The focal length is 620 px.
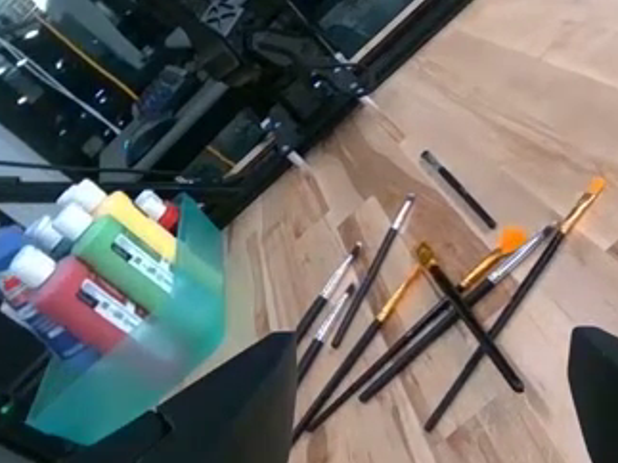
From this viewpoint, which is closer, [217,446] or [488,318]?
[217,446]

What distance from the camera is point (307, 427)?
1.262 feet

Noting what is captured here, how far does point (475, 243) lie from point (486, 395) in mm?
119

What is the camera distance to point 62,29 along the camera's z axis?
366.3cm

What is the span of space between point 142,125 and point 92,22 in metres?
2.762

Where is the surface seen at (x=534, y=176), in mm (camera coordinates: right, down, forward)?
(148, -36, 390)

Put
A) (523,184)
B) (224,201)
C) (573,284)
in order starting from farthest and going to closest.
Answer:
(224,201) > (523,184) > (573,284)

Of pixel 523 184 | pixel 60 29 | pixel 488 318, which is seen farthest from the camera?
pixel 60 29

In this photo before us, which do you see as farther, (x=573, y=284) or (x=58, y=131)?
(x=58, y=131)

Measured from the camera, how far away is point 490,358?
1.008 feet

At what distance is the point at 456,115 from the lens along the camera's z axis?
535 millimetres

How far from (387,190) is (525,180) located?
0.511 ft

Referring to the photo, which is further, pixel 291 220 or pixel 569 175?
pixel 291 220

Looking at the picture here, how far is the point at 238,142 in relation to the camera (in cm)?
116.6

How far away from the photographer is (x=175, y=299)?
1.819ft

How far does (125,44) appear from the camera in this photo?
3.741 meters

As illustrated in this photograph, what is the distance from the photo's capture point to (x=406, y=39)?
73.5cm

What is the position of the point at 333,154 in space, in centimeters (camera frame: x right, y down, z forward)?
(3.0, -8.5, 68.2)

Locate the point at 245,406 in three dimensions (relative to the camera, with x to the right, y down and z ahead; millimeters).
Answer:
(-8, 22, 78)

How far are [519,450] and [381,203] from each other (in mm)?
286

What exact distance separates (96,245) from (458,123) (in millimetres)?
323

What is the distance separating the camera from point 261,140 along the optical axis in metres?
0.919

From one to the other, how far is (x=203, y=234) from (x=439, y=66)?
31.3 centimetres
